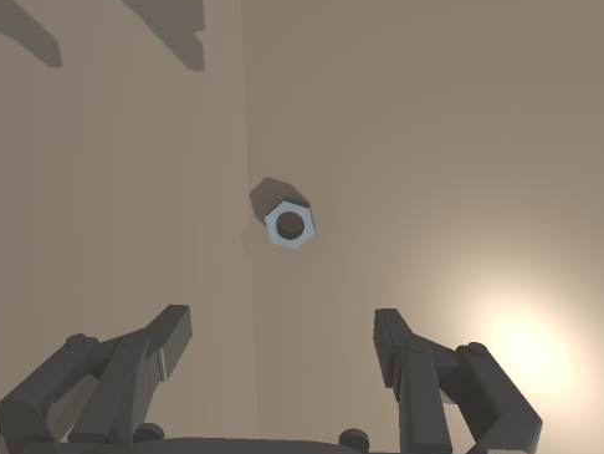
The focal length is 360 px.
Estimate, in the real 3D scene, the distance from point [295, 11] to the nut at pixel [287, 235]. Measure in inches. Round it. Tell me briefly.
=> 5 inches or so.
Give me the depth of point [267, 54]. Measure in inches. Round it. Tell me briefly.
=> Close to 8 inches.
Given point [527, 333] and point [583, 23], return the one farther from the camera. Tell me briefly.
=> point [527, 333]
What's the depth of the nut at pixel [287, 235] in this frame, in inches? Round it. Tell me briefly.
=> Estimated at 8 inches.
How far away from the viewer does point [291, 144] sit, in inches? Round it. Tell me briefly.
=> Approximately 8 inches.
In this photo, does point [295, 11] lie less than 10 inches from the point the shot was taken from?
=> yes
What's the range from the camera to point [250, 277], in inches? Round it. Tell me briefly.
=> Point [250, 277] sits about 9 inches away.
